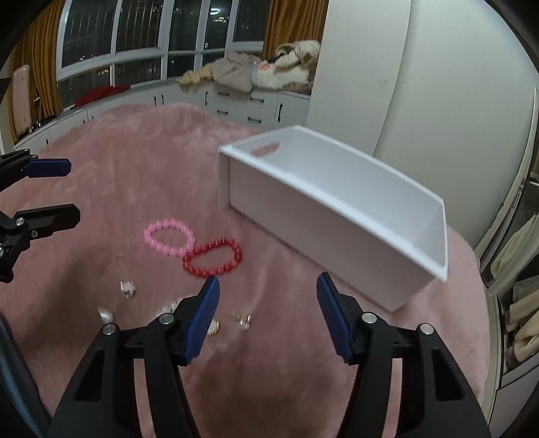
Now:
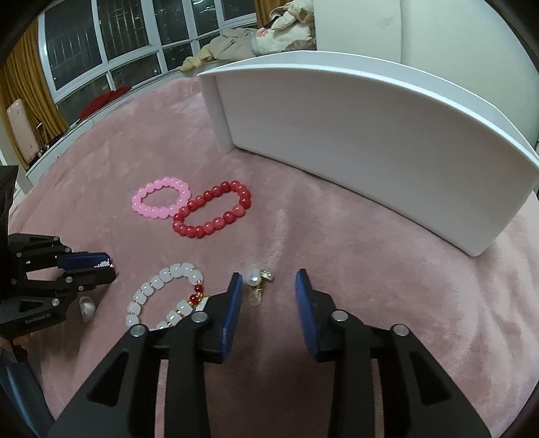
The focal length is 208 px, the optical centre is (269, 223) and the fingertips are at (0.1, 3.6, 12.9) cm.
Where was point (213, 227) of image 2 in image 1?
[214, 272]
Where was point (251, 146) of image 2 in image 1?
[245, 212]
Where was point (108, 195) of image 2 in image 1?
[118, 220]
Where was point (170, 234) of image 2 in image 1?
[180, 271]
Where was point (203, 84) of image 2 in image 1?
[219, 157]
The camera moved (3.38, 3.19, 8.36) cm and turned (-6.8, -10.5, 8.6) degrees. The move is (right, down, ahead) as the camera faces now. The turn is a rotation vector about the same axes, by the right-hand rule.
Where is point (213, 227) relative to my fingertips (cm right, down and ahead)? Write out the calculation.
In image 1: (214, 272)
Lens distortion: small
With the camera's turn undone = (214, 272) rotated by (6.8, 10.5, -8.6) degrees = (260, 250)
Disparity in x = 260 - 213 = 47 px
Pixels from centre = 260 - 269 = -9 px
Depth = (focal length × move right - pixels from centre × move ahead) / disparity = (208 × 3.38 - (-9) × 8.36) / 47 = (703.04 - (-75.24)) / 47 = 778.28 / 47 = 16.6 cm
Right of the camera = (x - centre x) × depth / focal length = (213 - 269) × 16.6 / 208 = -4.5 cm
Down from the camera = (y - centre y) × depth / focal length = (227 - 223) × 16.6 / 208 = 0.3 cm
Offset = (right, down, depth) - fingertips = (-4.5, 0.3, 16.6) - (0.1, 3.6, 12.9) = (-4.6, -3.3, 3.7) cm
Would the fingertips close on that exact spot? no
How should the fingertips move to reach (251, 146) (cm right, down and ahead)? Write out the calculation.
In image 1: (245, 212)
Lens distortion: too large to triangulate
Estimated depth ≈ 21.0 cm
Right of the camera ≈ -1.9 cm
Down from the camera ≈ -8.2 cm
Offset = (right, down, depth) - fingertips = (-1.9, -8.2, 21.0) - (0.1, 3.6, 12.9) = (-2.0, -11.8, 8.1) cm
Would the fingertips close on that exact spot? no
